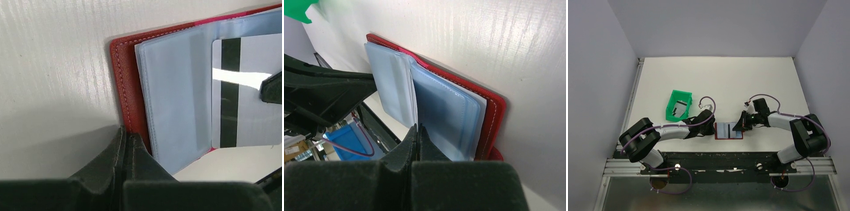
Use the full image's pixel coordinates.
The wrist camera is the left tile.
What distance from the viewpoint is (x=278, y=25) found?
0.568 feet

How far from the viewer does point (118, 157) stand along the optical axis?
10.0 cm

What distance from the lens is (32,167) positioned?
13.0 centimetres

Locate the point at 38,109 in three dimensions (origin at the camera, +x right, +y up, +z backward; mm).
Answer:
(-53, -2, -123)

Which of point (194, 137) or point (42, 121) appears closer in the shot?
point (42, 121)

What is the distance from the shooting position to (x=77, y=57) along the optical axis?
0.409 feet

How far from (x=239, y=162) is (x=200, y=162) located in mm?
51

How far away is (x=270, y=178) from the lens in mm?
268

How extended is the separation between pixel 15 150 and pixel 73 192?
0.10 meters

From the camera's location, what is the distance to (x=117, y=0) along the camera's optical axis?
126 mm

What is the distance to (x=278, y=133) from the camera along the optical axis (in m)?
0.18

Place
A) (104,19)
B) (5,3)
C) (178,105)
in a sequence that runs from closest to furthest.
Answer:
(5,3)
(104,19)
(178,105)

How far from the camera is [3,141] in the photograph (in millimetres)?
120

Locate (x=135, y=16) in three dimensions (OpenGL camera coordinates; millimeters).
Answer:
(-3, 49, -133)

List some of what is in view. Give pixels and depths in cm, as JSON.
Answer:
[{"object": "pale credit card", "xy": [255, 114], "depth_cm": 17.7}, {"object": "red cover", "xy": [125, 74], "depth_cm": 13.7}]

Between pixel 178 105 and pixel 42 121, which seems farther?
pixel 178 105

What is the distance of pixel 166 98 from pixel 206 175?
0.313 feet
